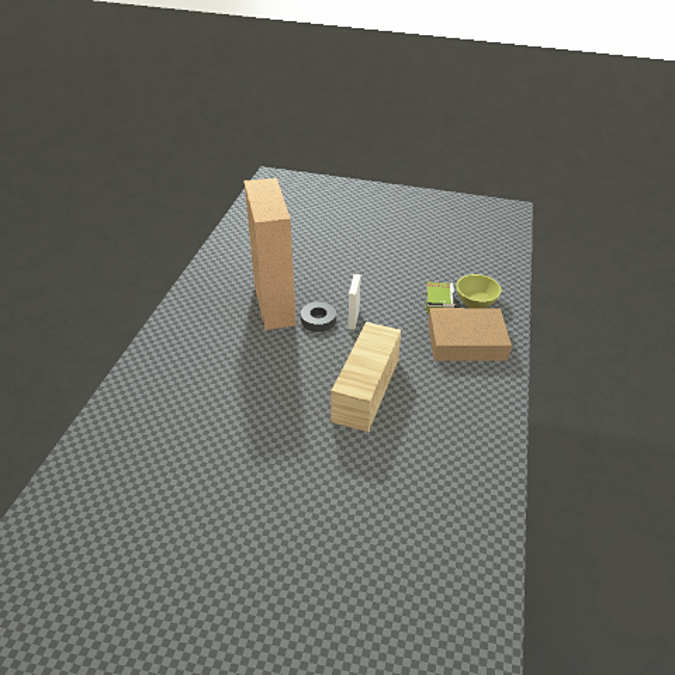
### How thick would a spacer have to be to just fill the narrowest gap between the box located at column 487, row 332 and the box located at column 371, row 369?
6.2 cm

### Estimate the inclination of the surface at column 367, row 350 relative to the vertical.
90°

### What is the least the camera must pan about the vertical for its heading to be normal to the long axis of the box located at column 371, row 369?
70°

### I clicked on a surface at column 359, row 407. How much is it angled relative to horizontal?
90°

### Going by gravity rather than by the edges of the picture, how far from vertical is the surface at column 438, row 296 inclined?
88°

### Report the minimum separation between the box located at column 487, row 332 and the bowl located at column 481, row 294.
2.0 cm

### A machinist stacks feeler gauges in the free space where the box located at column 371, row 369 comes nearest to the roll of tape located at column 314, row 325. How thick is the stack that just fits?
8.8 cm

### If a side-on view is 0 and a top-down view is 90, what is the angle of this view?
41°

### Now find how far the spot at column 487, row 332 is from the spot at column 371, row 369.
24.8 cm

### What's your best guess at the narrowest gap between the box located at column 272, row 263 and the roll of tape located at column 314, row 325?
1.1 cm

